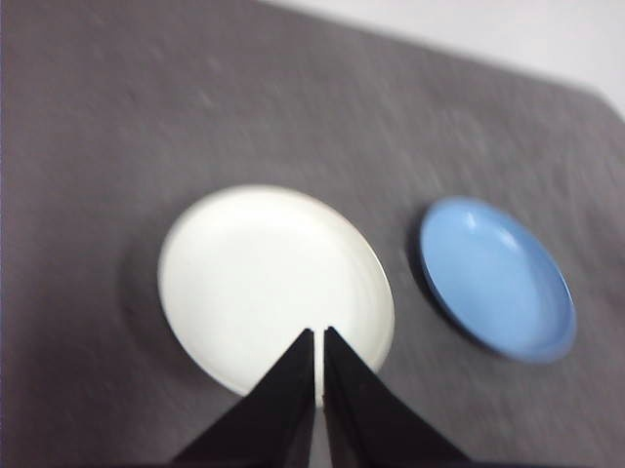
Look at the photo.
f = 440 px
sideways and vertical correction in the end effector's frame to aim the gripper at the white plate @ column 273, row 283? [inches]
Left 1.6 inches and down 4.2 inches.
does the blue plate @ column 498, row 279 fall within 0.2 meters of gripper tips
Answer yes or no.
No.
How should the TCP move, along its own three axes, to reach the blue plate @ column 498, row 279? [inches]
Right 8.1 inches, down 6.2 inches and forward 14.1 inches.
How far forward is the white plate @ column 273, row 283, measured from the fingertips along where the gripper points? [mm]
247 millimeters.
